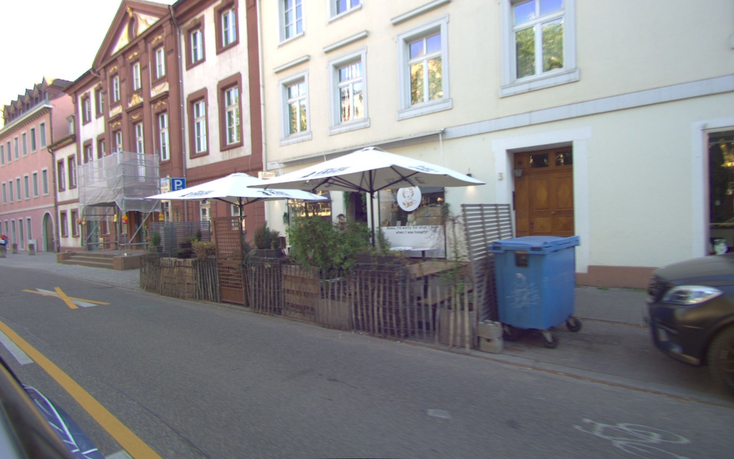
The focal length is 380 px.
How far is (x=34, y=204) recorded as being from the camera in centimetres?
3232

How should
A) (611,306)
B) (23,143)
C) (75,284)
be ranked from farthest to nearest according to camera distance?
(23,143) → (75,284) → (611,306)

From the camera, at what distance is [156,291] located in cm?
1004

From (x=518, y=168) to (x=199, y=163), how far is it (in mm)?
13270

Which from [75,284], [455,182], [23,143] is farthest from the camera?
[23,143]

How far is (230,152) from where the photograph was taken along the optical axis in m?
15.3

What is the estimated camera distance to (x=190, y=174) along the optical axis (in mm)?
17118

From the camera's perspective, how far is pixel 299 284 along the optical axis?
6.58m

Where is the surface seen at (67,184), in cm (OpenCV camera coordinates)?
(-2126, -311, 2764)

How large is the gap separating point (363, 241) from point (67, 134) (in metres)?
33.6

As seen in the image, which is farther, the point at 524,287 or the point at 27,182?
the point at 27,182

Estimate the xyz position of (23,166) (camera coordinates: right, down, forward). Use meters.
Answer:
(-29.92, -5.31, 33.73)

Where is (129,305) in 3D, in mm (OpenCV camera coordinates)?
(-5313, 1714, 8727)

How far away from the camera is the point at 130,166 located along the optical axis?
17.1m

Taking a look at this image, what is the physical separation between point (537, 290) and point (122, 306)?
8531 millimetres

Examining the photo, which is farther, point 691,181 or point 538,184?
point 538,184

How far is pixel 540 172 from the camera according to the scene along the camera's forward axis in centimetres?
889

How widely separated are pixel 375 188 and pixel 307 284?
3638mm

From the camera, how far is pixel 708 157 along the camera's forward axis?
662cm

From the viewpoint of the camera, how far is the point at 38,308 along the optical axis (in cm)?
854

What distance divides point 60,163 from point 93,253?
40.6ft

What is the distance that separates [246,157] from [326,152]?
13.6 feet
